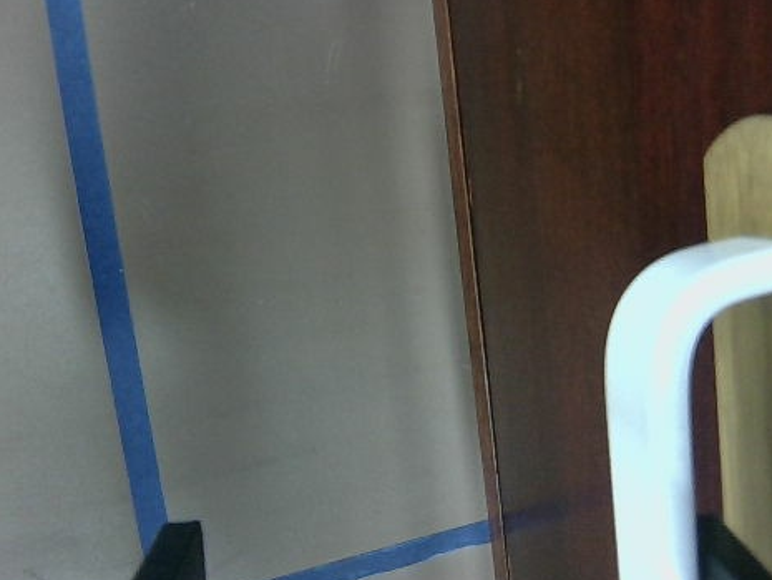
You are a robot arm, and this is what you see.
Report the depth value at the white handle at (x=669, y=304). Use metres. No need to be exact.
Around 0.13 metres
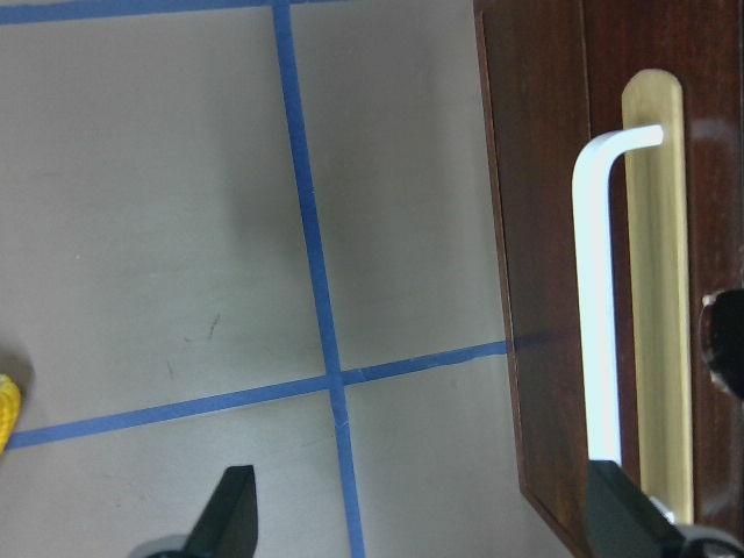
Report the depth value at the white handle. Use metres. No need to be exact.
Around 0.19 metres
